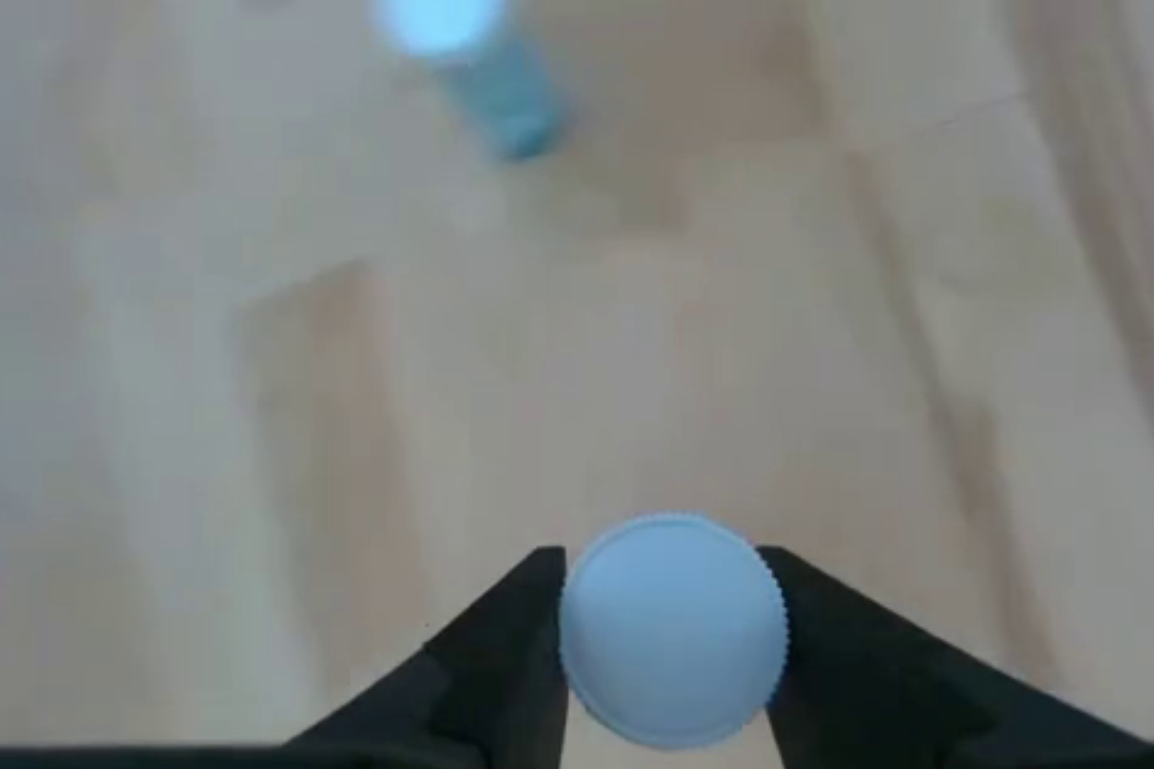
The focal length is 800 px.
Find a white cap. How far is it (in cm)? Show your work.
Pixel: (670, 608)
Edges: (675, 515), (675, 748)
Size in the image = 748 - 515 = 233 px
Actual size ≈ 2.7 cm
Distance from the camera = focal length · actual size / size in the image = 800 · 2.7 / 233 = 9.3 cm
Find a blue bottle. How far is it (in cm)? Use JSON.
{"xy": [496, 84], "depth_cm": 19.1}
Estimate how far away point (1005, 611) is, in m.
0.193
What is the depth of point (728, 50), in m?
0.215
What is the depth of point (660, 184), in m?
0.217
